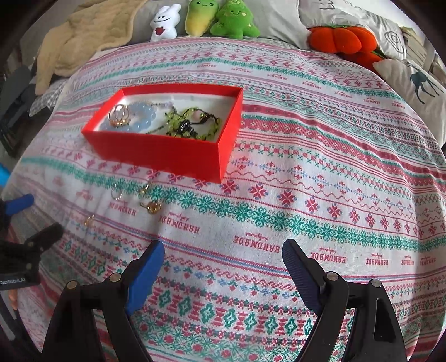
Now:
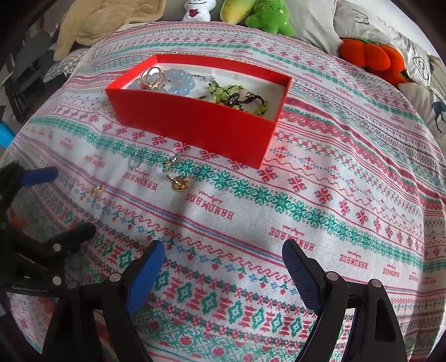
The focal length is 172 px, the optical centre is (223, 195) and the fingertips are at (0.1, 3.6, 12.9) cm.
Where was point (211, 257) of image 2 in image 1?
[183, 267]
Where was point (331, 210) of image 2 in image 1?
[296, 210]
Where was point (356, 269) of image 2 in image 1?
[332, 264]
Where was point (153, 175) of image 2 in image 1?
[132, 203]
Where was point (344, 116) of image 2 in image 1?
[311, 111]
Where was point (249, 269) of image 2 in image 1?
[218, 275]
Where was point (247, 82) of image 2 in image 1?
[202, 102]
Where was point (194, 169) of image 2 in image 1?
[163, 193]
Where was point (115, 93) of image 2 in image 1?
[89, 135]
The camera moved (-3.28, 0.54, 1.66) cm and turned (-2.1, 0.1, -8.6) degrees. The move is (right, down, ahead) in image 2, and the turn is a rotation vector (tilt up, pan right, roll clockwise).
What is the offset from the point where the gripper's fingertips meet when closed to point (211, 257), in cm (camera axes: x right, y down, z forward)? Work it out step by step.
Same point in image 1: (183, 267)
Lens distortion: too large to triangulate
Depth by eye ≈ 11.6 cm
Right of the camera = (x - centre x) × depth / focal length = (211 - 223) × 11.6 / 172 = -0.8 cm
Down from the camera = (y - centre y) × depth / focal length = (257 - 195) × 11.6 / 172 = 4.2 cm
Offset = (right, down, depth) - fingertips = (-0.8, 4.2, 11.6) - (0.1, 3.6, 12.9) = (-0.9, 0.6, -1.3) cm
Between the fingers? yes
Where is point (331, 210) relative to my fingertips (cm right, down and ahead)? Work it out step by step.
Same point in image 1: (296, 210)
Lens distortion: too large to triangulate
Depth by eye ≈ 13.4 cm
Right of the camera ≈ 9.8 cm
Down from the camera ≈ 1.3 cm
Offset = (right, down, depth) - fingertips = (9.8, 1.3, 13.4) - (0.1, 3.6, 12.9) = (9.7, -2.3, 0.5) cm
Between the fingers? no
